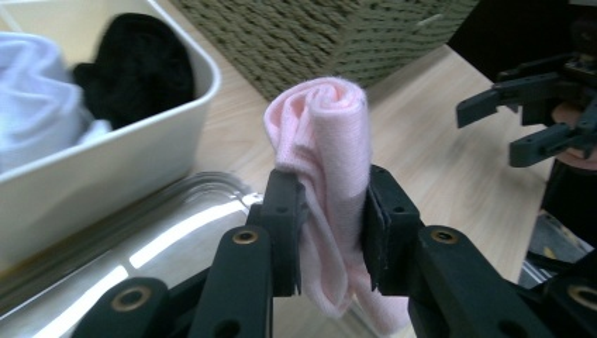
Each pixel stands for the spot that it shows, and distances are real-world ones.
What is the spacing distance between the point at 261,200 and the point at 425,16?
255mm

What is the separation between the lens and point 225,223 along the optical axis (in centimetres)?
19.8

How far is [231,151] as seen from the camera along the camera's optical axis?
23.2 centimetres

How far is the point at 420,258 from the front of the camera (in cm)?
6.8

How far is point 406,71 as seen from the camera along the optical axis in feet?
1.310

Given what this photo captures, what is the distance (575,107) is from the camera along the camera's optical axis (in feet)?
0.847

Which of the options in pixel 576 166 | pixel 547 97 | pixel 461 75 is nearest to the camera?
pixel 547 97

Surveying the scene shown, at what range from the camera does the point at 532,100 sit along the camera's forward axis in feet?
0.851

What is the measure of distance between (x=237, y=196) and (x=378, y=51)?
17.9 cm

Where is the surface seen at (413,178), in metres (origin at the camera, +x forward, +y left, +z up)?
(0.291, -0.109, -0.009)

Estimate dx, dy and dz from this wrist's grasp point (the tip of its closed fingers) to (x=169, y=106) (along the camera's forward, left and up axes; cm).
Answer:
(3.7, 7.4, 3.9)

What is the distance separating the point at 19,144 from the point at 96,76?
5.6 centimetres

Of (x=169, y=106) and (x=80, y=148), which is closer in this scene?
(x=80, y=148)

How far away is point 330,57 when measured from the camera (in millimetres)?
213

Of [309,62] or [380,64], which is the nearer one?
[309,62]

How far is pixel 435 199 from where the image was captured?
0.286m

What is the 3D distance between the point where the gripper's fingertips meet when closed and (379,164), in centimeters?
18.3

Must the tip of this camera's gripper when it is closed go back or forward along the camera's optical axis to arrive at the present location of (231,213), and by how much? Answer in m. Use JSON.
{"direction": "forward", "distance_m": 0.090}

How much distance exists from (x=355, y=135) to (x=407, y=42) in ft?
0.966

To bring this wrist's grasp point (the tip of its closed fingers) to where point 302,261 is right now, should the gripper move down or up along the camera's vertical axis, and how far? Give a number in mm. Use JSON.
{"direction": "down", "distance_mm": 21}

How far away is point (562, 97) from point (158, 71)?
312 mm

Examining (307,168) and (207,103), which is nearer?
(307,168)

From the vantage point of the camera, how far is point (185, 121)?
15.0 centimetres

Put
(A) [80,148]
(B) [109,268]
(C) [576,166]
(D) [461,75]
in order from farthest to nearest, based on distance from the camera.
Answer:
(D) [461,75] → (C) [576,166] → (B) [109,268] → (A) [80,148]

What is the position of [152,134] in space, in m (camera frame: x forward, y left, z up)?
(0.138, 0.066, 0.016)

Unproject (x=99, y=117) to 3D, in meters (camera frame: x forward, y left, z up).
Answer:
(0.140, 0.092, 0.024)

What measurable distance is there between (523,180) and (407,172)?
0.175 meters
